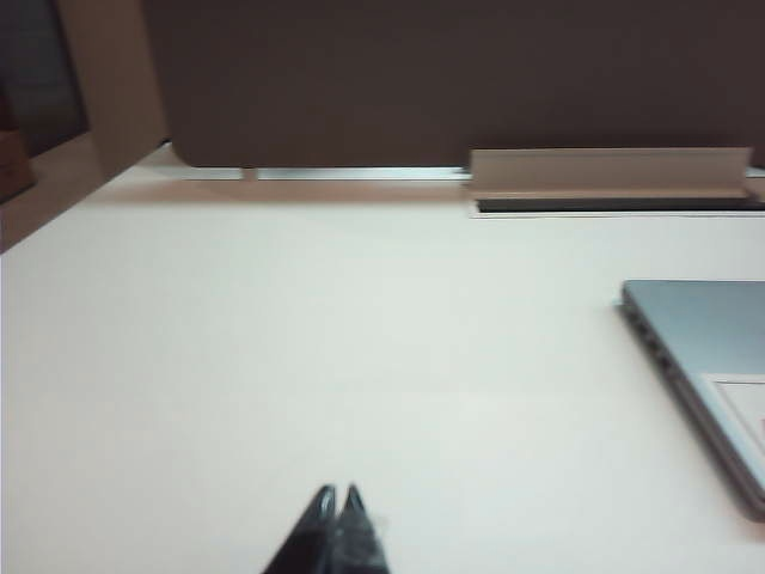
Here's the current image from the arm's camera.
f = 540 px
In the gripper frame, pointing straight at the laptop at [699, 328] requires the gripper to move down.
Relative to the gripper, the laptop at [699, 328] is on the right.
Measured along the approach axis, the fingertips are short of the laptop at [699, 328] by 10.6 inches.
